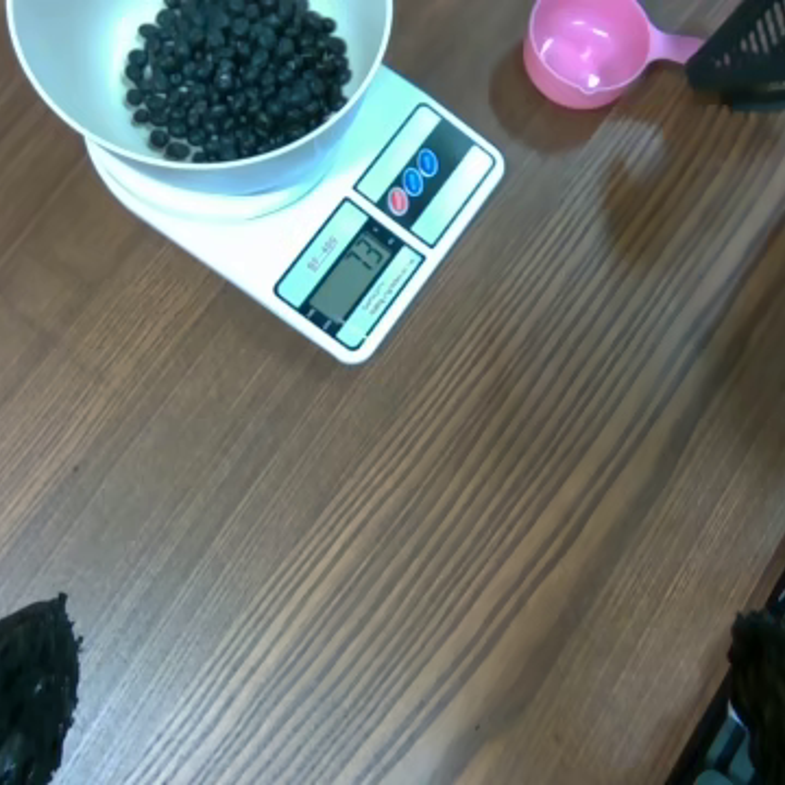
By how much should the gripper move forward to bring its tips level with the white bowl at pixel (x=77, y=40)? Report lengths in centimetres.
About 31 cm.
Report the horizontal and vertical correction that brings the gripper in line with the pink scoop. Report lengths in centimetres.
11 cm right, then 8 cm up.
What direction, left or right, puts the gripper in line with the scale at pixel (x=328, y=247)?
Left.
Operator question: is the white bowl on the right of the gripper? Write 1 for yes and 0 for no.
0
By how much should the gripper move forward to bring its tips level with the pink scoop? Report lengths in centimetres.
About 40 cm.
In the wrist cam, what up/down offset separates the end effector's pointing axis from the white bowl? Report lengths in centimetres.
8 cm up.
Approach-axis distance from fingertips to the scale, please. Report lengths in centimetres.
About 30 cm.
